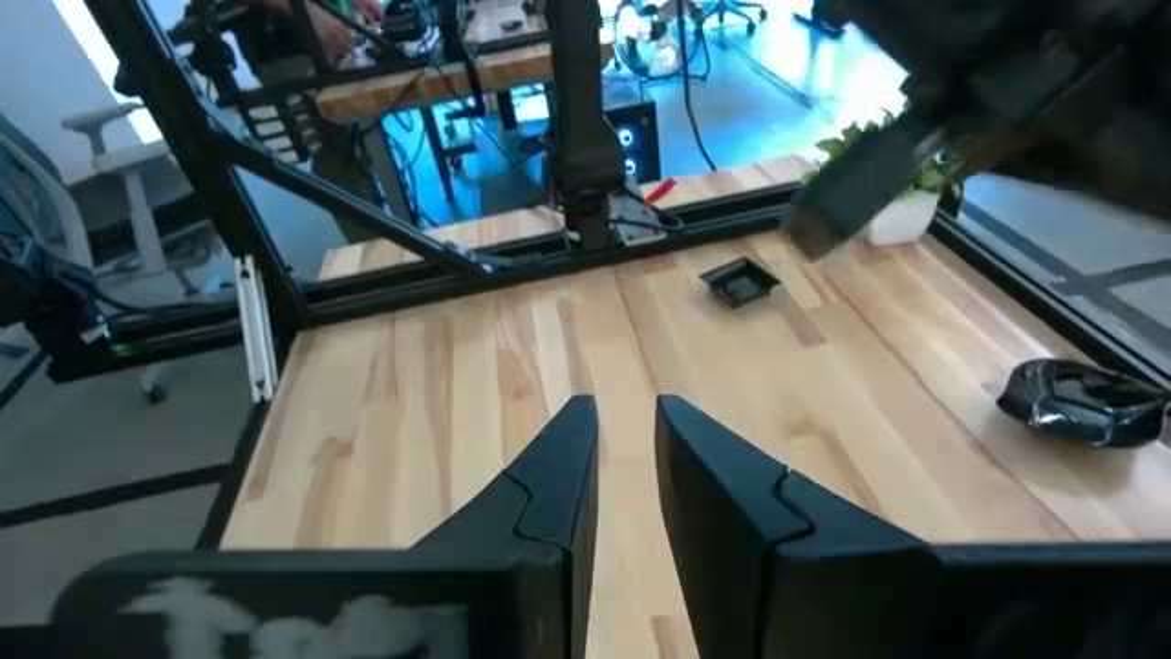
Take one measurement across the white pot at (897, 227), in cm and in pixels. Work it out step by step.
Real span ~ 7.8 cm
Edge pixels: (876, 244), (937, 192)
Span in the image = sqrt((937 - 876)**2 + (244 - 192)**2) = 80 px
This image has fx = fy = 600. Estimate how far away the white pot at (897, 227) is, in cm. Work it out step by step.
Depth = focal length * real span / span in the image = 600 * 7.8 / 80 = 58.5 cm
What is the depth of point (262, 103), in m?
1.586
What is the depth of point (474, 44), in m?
1.567
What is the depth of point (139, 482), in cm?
170.9
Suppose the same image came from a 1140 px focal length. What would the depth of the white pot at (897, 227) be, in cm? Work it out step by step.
Depth = focal length * real span / span in the image = 1140 * 7.8 / 80 = 111.2 cm
